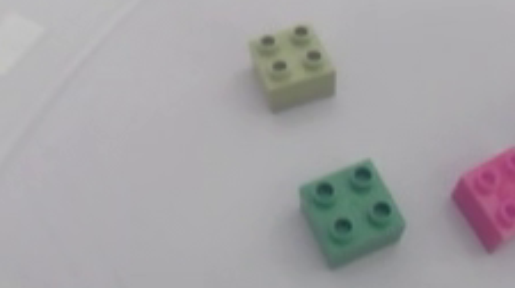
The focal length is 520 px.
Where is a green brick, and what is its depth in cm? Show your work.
Pixel: (351, 211)
Endpoints: (334, 171), (368, 251)
Size in pixels = √((368 - 334)² + (251 - 171)²) = 87 px
Real size ≈ 3.3 cm
Depth = focal length · real size / size in pixels = 520 · 3.3 / 87 = 19.7 cm
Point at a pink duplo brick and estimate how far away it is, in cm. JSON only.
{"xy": [502, 197], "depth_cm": 19.0}
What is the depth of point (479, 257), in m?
0.199
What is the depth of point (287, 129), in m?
0.233
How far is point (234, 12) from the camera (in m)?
0.266
